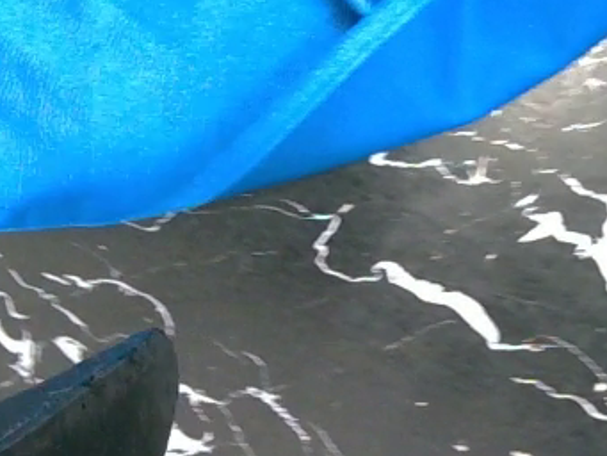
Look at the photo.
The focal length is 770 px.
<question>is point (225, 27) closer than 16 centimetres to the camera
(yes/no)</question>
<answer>no</answer>
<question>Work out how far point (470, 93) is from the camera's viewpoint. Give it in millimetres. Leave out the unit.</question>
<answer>210</answer>
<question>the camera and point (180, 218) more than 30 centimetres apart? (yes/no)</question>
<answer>no</answer>
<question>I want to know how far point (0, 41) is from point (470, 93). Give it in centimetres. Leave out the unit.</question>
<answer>12.5</answer>
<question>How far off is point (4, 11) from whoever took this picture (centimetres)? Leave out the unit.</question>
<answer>21.3</answer>
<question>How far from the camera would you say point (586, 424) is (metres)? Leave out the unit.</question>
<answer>0.258</answer>
